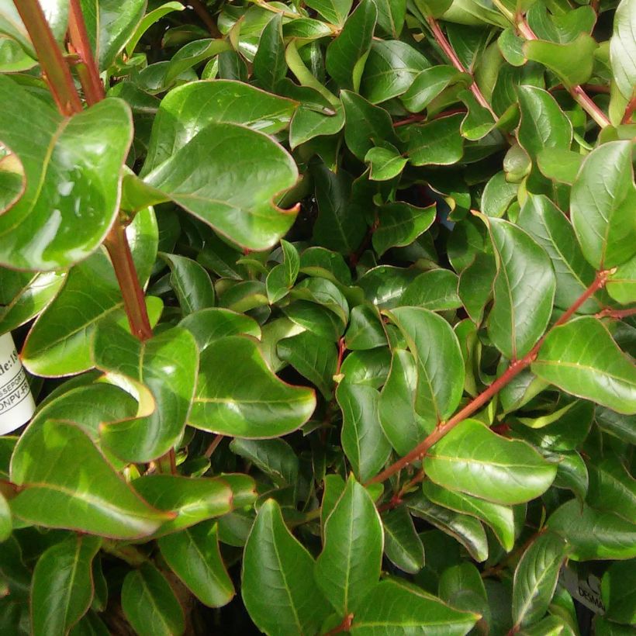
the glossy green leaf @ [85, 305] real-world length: 71 mm
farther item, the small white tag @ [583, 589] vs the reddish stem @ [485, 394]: The small white tag
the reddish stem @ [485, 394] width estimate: 4 mm
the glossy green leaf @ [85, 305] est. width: 35 mm
